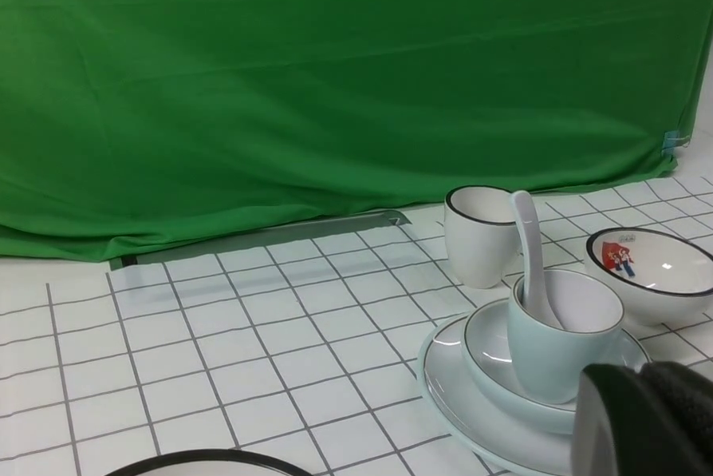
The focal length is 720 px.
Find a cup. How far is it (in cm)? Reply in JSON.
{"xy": [552, 351], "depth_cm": 46.6}
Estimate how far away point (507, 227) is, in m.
0.604
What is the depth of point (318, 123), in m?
0.707
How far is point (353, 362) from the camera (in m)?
0.544
